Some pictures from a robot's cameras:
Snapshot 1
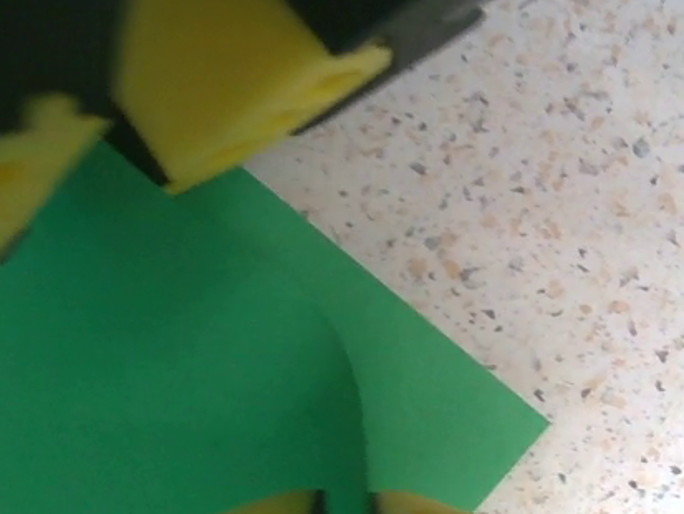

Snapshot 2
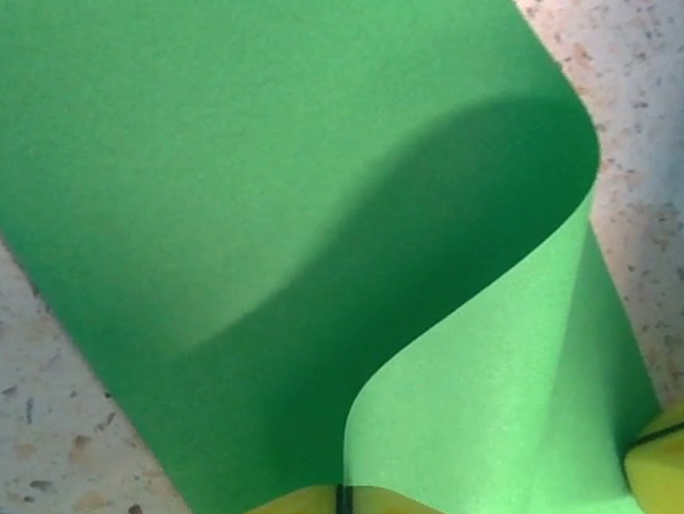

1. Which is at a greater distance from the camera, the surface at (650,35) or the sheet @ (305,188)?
the surface at (650,35)
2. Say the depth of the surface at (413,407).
11.7 cm
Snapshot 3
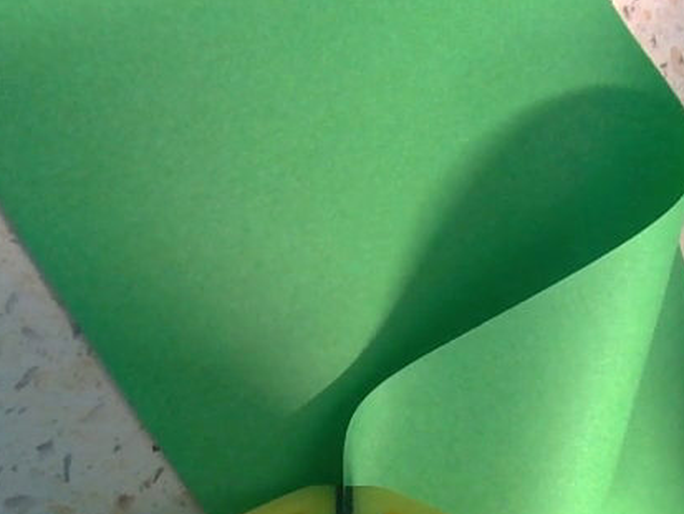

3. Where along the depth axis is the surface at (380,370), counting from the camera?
9.7 cm
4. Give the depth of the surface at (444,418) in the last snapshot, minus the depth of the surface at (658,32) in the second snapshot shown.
-4.5 cm
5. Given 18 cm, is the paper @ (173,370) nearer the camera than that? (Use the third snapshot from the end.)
yes
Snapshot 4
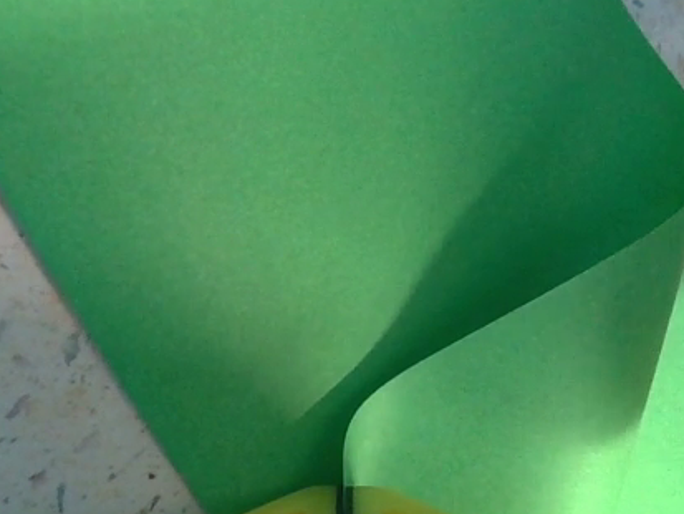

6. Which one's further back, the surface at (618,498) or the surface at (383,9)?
the surface at (618,498)
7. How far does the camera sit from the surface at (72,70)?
7.5 cm
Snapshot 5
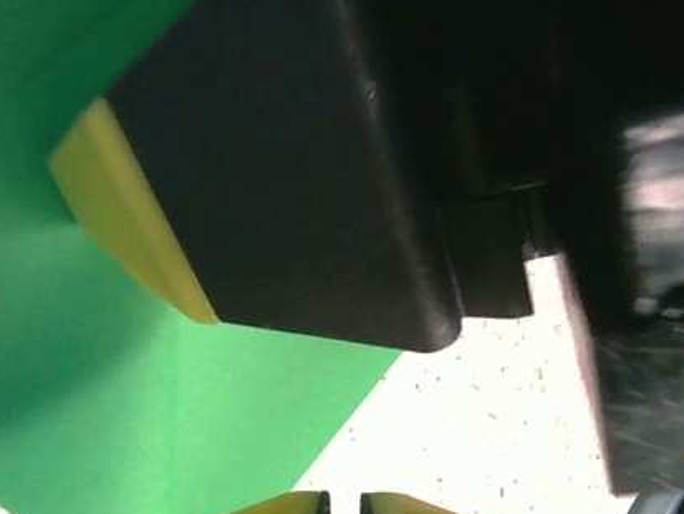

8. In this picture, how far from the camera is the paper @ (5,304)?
11.1 cm
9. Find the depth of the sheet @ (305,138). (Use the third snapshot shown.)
9.0 cm
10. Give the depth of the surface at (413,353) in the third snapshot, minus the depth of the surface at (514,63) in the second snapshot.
-2.9 cm
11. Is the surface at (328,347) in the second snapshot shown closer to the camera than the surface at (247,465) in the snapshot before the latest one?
no
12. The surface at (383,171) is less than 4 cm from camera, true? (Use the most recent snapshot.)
no
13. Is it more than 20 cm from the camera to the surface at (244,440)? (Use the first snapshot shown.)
no
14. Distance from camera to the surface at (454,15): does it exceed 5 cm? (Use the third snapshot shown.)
yes
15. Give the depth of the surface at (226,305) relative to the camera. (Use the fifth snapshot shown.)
9.3 cm
